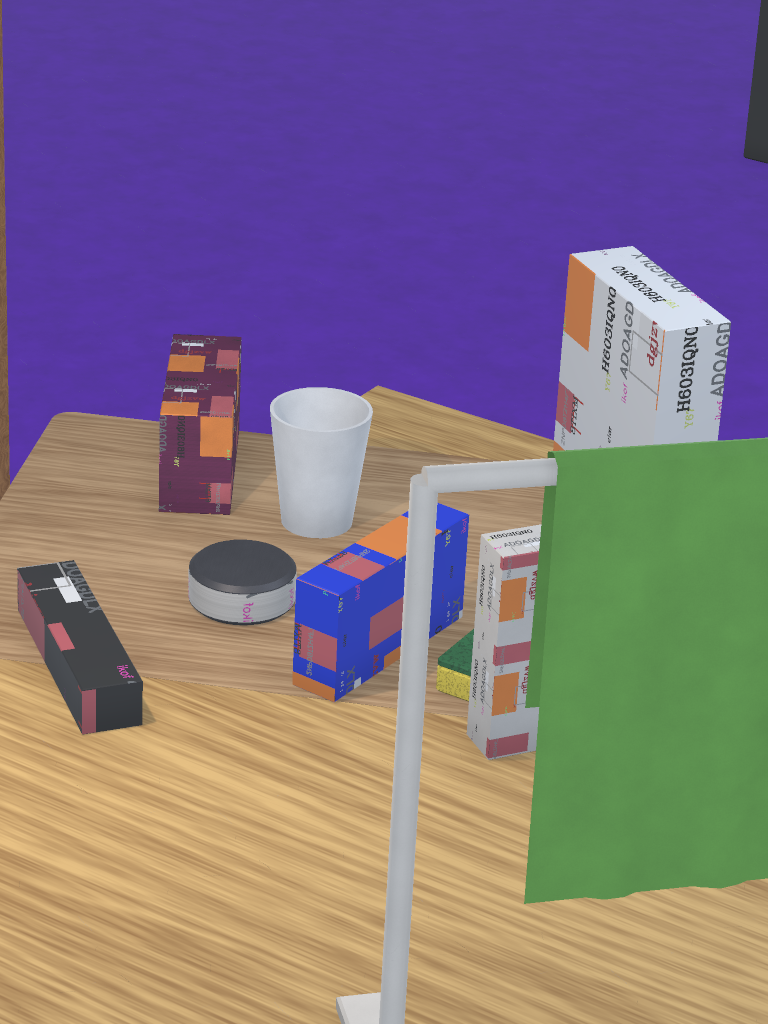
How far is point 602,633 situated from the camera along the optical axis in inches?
61.55

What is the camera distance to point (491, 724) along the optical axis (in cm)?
201.4

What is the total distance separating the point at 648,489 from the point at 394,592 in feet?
1.980

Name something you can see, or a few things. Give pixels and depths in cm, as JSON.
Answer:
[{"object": "can", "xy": [242, 582], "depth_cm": 217.5}, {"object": "box", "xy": [200, 424], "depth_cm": 230.8}]

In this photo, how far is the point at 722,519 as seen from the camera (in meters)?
1.548

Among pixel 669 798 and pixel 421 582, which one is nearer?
pixel 421 582

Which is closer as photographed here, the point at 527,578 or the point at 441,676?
the point at 527,578

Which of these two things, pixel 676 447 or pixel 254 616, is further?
pixel 254 616

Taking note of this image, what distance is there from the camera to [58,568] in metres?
2.172

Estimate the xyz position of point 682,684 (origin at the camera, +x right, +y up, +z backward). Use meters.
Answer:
(0.170, -0.098, -1.592)

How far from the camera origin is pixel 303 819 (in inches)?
76.80

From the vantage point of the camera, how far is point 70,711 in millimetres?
2059

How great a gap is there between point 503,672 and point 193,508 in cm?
44.2

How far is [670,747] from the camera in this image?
1.610m

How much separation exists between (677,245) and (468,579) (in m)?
2.914

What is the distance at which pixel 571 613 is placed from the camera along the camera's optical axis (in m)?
1.553

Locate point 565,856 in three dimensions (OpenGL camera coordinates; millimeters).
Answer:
(106, -201, -1626)

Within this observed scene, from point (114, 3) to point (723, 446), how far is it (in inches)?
191.59
